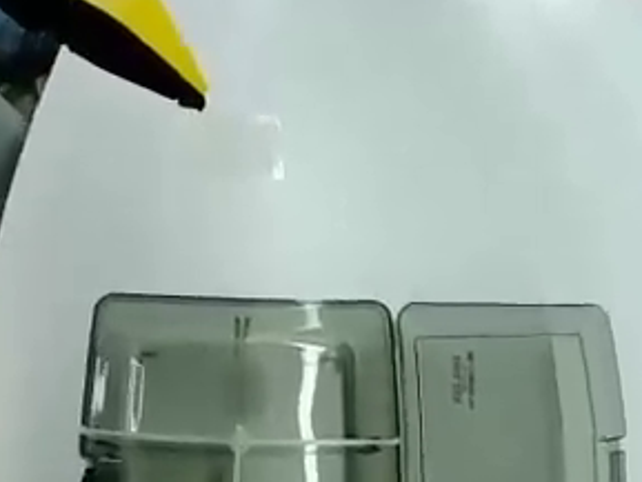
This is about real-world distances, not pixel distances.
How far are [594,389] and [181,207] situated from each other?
0.234m

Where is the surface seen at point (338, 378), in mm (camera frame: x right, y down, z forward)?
(10, 63, 212)

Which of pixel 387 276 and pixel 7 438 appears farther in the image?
pixel 387 276

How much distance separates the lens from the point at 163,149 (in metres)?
0.261

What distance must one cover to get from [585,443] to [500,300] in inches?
3.68

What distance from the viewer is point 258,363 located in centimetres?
20.8

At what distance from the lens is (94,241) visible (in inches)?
8.87

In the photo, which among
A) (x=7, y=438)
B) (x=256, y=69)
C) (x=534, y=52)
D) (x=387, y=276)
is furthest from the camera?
(x=534, y=52)

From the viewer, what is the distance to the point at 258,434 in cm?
19.3

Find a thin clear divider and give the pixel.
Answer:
(236,478)

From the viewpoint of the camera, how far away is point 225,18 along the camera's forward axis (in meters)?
0.335

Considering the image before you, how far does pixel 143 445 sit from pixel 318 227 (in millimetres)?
142

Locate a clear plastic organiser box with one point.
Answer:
[136, 374]

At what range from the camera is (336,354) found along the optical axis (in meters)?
0.216

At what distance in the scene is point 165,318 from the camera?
0.181 meters

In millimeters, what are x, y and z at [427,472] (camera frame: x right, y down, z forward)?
(46, 87, 165)

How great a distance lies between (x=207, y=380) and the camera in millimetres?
200

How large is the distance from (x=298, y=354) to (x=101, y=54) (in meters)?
0.153

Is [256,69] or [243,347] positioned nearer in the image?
[243,347]
